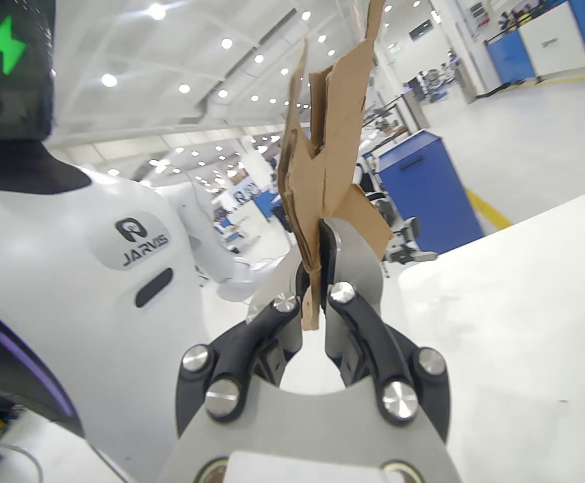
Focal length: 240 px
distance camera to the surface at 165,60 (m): 4.12
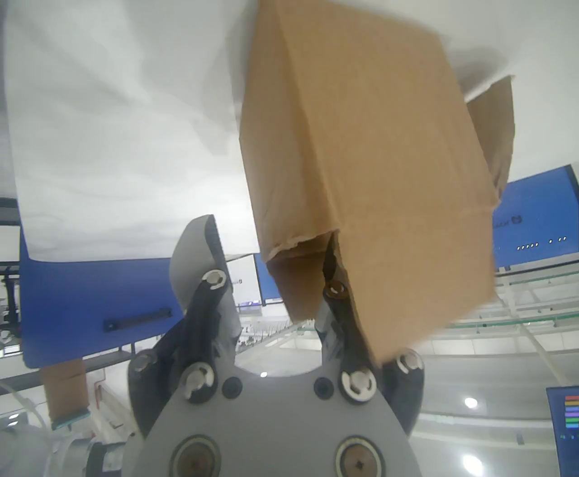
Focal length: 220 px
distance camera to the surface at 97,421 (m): 5.10
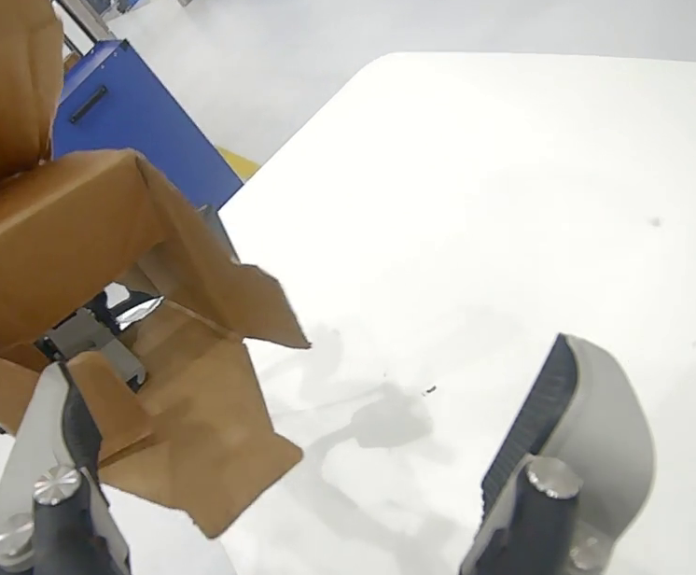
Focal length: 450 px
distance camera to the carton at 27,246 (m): 0.12
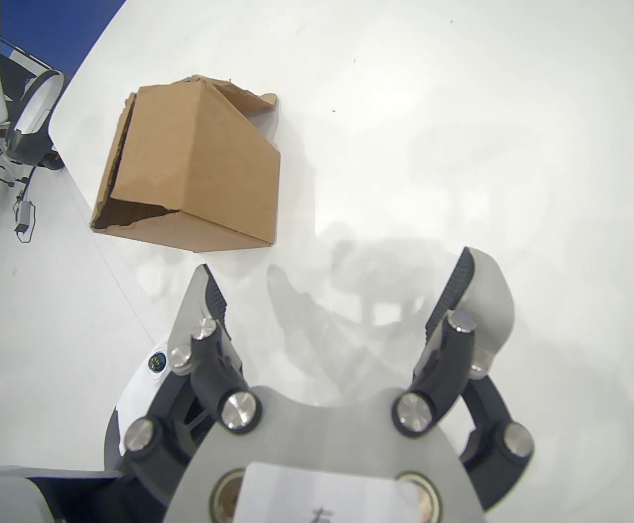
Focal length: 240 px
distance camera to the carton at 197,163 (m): 0.12
